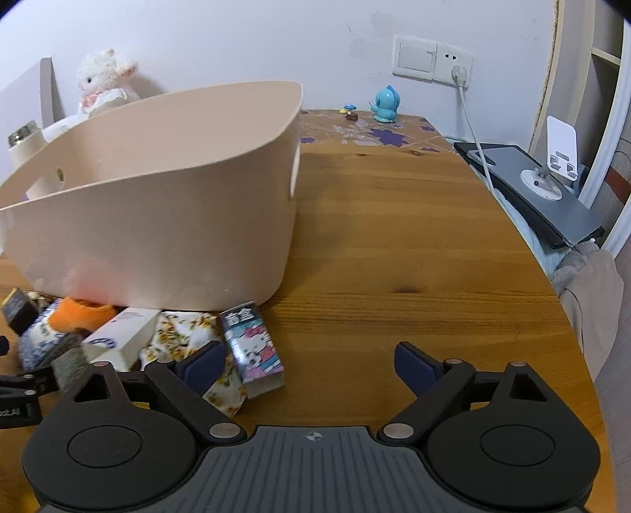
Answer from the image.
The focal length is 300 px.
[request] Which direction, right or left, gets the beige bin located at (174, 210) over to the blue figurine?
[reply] Right.
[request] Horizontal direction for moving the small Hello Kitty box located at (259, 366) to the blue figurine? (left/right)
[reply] Right.
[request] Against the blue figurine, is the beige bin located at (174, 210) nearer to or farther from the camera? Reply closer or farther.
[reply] Closer.
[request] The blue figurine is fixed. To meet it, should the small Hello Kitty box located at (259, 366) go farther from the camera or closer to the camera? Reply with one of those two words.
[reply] Farther.
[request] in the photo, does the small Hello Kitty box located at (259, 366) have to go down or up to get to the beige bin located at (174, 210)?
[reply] Up.
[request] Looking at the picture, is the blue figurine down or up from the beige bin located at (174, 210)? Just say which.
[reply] Up.
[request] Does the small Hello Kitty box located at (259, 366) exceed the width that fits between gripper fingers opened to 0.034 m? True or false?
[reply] False.
